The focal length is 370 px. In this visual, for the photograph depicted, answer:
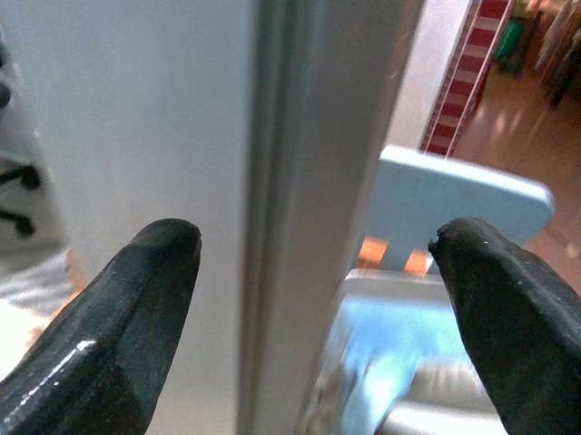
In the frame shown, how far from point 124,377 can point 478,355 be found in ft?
0.238

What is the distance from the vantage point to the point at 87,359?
0.054 m

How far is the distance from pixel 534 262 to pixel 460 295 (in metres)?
0.019

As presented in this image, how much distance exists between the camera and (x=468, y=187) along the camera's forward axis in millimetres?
535

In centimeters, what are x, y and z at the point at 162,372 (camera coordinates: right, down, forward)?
(-2.6, 3.3, 7.6)

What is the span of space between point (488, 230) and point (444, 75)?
31.82 inches

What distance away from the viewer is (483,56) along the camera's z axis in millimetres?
743

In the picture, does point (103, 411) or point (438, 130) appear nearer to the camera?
point (103, 411)

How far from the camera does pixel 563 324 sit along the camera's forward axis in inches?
2.33

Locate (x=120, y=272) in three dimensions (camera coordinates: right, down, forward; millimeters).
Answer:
(-32, 11, 69)

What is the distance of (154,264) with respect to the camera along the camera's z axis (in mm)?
73

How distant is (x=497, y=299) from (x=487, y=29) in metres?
0.824

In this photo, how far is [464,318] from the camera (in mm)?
86

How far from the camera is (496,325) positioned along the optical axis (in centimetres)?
7.4

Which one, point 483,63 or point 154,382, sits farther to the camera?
point 483,63

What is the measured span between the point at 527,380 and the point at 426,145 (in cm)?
85.5

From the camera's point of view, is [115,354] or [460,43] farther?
[460,43]

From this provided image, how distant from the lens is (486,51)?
0.735 m

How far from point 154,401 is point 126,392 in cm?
1.3

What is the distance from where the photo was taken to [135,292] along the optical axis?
0.064m

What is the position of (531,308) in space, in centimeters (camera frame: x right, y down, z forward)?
(4.3, 1.7, 6.4)
